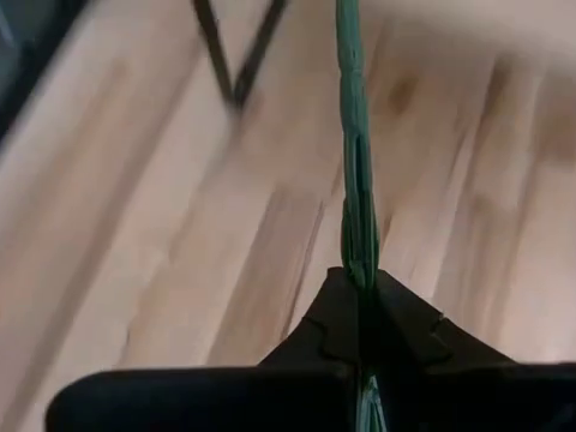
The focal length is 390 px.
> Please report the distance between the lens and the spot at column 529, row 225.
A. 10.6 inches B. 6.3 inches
A.
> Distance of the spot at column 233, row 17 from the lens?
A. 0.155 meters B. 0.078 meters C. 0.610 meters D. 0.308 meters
D.
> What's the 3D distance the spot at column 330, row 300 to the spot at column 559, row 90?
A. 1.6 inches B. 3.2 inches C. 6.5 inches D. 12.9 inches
D.
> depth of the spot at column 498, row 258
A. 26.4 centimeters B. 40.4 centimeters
A.
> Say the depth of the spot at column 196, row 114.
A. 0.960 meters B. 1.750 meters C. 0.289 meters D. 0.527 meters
C.
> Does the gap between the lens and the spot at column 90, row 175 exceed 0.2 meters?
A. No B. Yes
B.
